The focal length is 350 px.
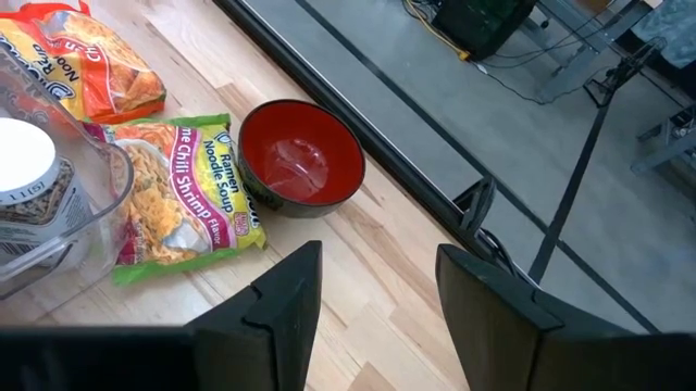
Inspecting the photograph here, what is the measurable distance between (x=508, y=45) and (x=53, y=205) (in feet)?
11.346

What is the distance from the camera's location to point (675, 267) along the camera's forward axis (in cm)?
231.4

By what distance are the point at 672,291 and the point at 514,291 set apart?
2918 mm

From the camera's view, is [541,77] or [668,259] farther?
[541,77]

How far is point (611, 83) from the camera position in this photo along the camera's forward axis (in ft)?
10.276

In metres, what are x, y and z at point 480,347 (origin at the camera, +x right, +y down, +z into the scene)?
(0.029, 0.033, 0.078)

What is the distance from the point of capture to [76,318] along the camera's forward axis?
24.2 centimetres

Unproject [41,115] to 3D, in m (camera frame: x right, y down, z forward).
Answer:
(-0.228, -0.061, 0.262)

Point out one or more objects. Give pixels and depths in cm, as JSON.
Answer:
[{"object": "red bowl", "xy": [299, 158], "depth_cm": 34.0}]

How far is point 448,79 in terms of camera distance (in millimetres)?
2380

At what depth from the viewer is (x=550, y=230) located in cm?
197.8

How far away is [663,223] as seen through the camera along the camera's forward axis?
2565 mm

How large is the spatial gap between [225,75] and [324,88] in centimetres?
11.9

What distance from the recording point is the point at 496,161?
2115 millimetres

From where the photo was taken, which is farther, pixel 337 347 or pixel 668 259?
pixel 668 259

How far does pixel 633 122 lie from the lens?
3315mm

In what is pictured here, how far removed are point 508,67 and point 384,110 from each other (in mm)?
1519

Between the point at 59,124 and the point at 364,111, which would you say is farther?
the point at 364,111
